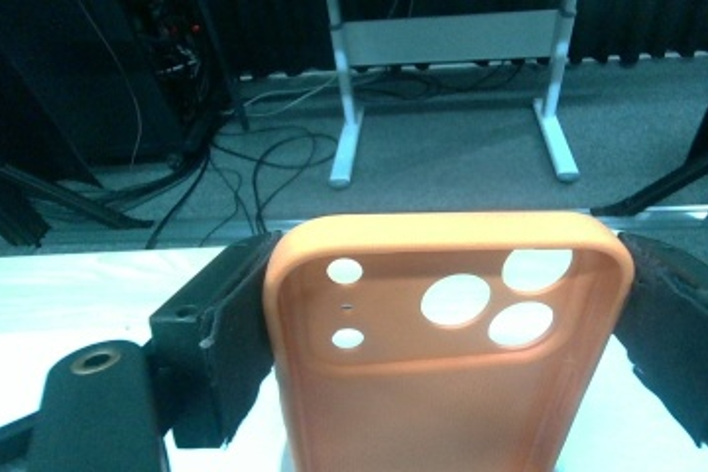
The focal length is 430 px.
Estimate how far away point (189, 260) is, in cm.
37.8
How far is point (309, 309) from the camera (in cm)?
8.6
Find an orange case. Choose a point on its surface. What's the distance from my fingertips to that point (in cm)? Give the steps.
Where the fingertips would meet: at (436, 259), depth ≈ 11.2 cm
Orange case: at (429, 398), depth ≈ 9.9 cm
Forward = object depth - fingertip depth = 9.9 - 11.2 = -1.3 cm
Right of the fingertips ≈ -0.2 cm
Down from the fingertips ≈ 3.1 cm
Straight-line distance = sqrt(forward^2 + right^2 + down^2) = sqrt((-1.3)^2 + (-0.2)^2 + 3.1^2) = 3.4 cm
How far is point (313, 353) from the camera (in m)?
0.091
